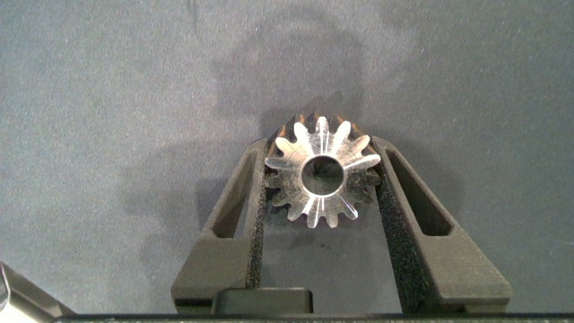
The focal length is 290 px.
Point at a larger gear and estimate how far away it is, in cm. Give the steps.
Location: (324, 178)
Edges: (322, 117), (322, 216)
Apparent size = 216 - 117 = 99 px
True size ≈ 3.7 cm
Depth = focal length * true size / apparent size = 290 * 3.7 / 99 = 10.8 cm
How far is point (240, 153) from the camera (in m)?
0.13
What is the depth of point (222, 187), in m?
0.13
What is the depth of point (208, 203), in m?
0.13
